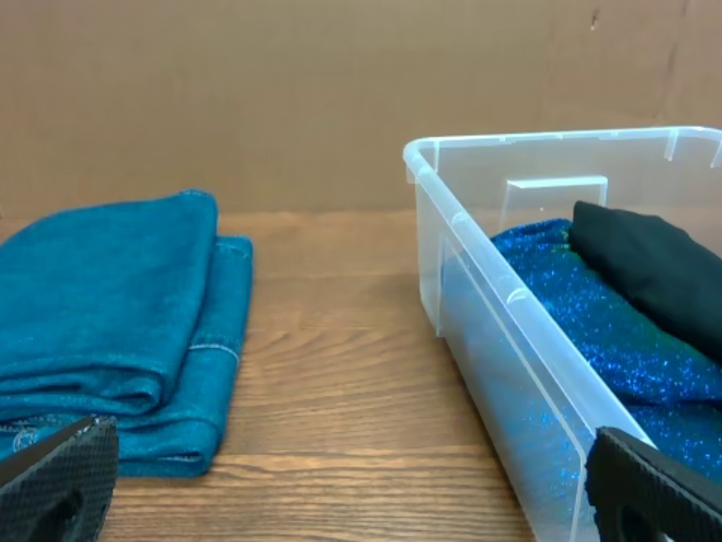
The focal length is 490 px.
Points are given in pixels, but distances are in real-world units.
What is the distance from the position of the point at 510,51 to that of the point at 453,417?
1.340 feet

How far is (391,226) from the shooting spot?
1.873ft

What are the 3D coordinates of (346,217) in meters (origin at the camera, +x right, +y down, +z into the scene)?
(-0.018, -0.065, 0.593)

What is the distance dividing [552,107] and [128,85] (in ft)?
1.57

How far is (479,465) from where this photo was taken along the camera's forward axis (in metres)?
0.29

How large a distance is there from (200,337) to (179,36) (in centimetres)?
35.0

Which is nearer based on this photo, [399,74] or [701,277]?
[701,277]

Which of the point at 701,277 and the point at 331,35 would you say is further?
the point at 331,35

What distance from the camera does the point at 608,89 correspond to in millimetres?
558

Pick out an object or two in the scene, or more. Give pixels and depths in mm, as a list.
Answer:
- container (470, 322): 304 mm

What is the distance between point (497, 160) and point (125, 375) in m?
0.32

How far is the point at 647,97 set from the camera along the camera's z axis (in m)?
0.56

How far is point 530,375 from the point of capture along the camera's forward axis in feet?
0.71

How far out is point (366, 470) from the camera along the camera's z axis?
0.28 m

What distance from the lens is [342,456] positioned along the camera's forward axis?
0.961ft

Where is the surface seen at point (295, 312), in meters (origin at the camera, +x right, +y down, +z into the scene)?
(-0.057, 0.036, 0.423)

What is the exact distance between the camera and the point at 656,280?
0.31m
